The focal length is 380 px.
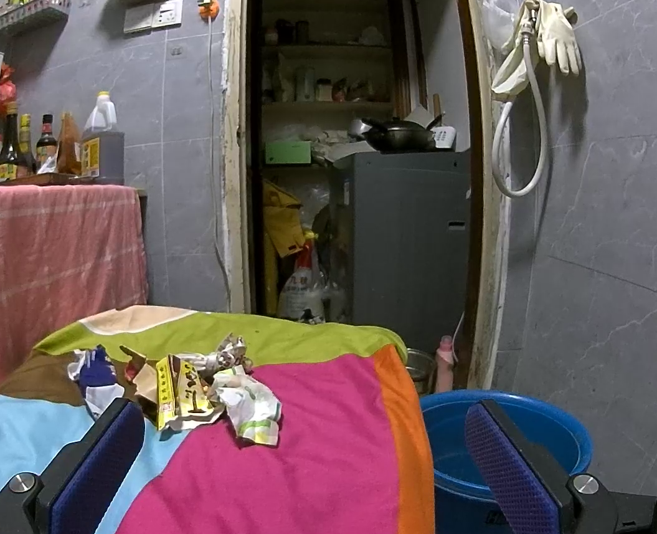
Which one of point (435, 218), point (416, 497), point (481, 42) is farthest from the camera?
point (435, 218)

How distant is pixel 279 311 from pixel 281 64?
4.647ft

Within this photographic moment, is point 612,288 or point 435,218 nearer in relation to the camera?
point 612,288

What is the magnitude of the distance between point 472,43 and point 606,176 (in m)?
0.57

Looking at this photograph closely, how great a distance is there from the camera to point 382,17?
2022mm

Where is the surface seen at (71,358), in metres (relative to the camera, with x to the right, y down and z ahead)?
(-0.316, 0.110, 0.386)

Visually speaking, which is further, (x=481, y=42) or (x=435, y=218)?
(x=435, y=218)

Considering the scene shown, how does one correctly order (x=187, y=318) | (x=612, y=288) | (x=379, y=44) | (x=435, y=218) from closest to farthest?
(x=187, y=318) → (x=612, y=288) → (x=435, y=218) → (x=379, y=44)

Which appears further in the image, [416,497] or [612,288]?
[612,288]

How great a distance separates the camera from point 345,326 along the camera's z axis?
507 mm

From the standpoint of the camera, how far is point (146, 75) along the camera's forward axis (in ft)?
2.73

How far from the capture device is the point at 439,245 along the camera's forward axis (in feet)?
4.46

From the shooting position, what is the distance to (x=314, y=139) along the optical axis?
211.9cm

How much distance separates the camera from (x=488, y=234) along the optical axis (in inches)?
40.01

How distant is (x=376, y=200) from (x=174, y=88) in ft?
2.46

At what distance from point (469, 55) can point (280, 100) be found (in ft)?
4.32

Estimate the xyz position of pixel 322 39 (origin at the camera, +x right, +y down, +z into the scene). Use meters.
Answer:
(-0.015, -1.381, 2.033)

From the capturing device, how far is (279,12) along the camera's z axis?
1.98 metres

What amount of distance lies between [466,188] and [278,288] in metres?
1.04

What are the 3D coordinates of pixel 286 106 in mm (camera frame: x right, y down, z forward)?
(-228, -926, 2069)

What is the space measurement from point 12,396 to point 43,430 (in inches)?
3.16

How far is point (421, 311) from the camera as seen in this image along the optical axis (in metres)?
1.39

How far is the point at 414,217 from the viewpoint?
1.33 meters
